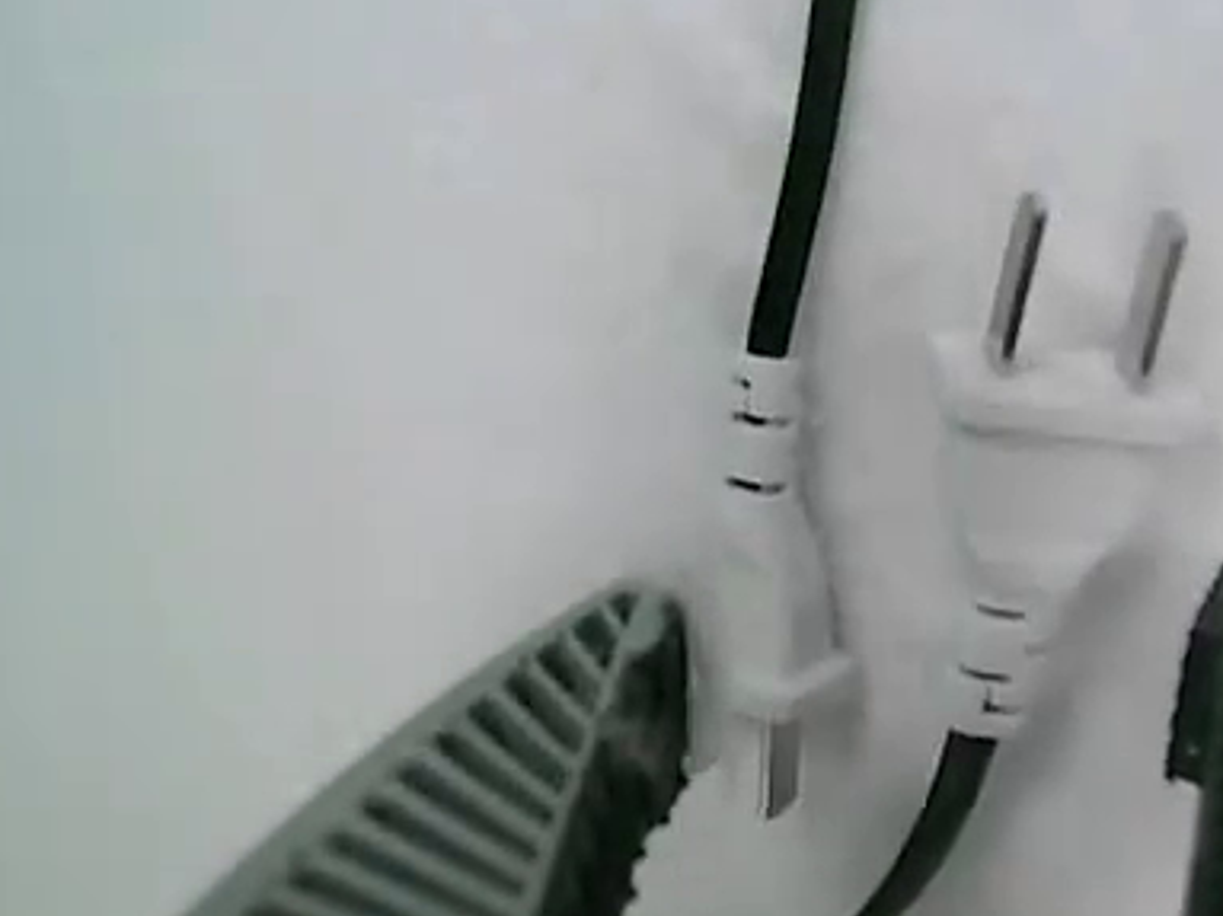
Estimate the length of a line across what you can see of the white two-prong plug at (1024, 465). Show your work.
Physical span ≈ 1.9 cm
Edge pixels: (946, 469), (1163, 458)
Span in pixels = √((1163 - 946)² + (469 - 458)²) = 217 px
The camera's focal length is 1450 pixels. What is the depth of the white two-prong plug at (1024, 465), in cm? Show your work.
Distance from the camera = focal length × physical span / span in pixels = 1450 × 1.9 / 217 = 12.7 cm
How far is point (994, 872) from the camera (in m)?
0.16
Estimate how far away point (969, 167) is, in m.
0.14
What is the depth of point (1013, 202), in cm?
13.7
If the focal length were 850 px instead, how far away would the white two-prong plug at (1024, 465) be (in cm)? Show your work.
Distance from the camera = focal length × physical span / span in pixels = 850 × 1.9 / 217 = 7.4 cm
